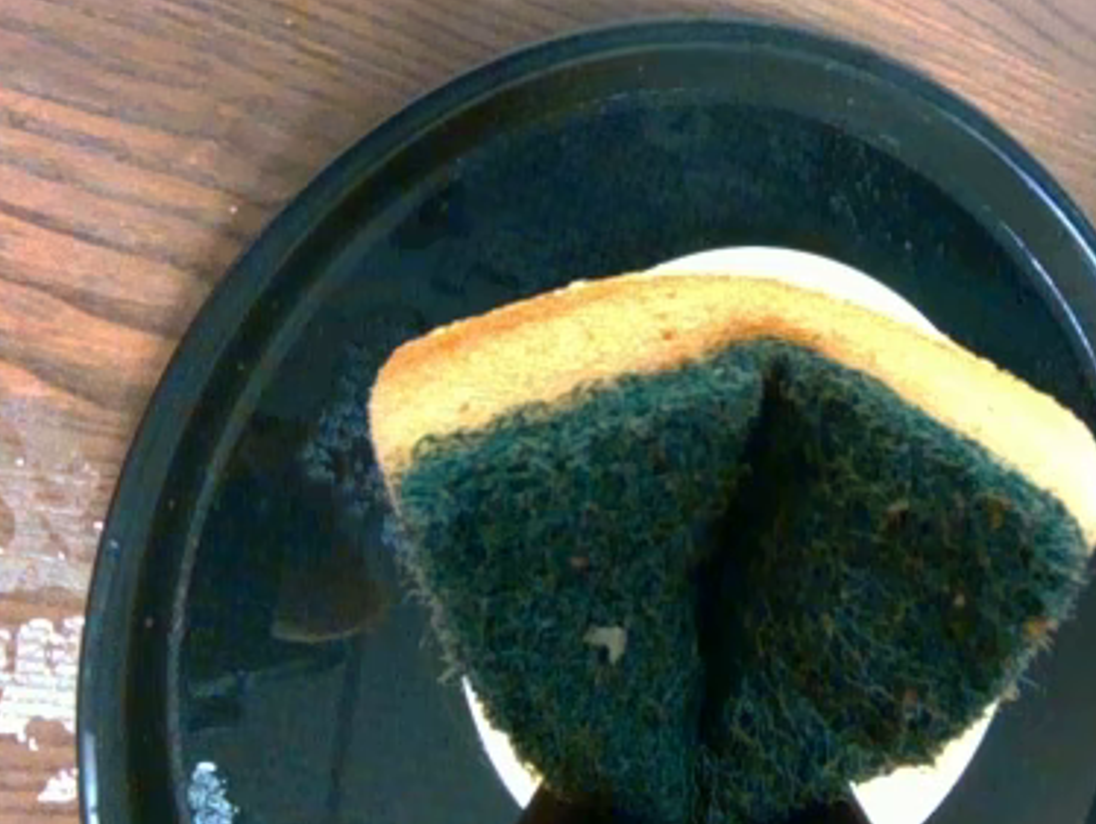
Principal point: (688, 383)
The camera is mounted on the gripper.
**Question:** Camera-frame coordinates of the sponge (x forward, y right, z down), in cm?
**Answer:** (7.3, 0.5, 1.0)

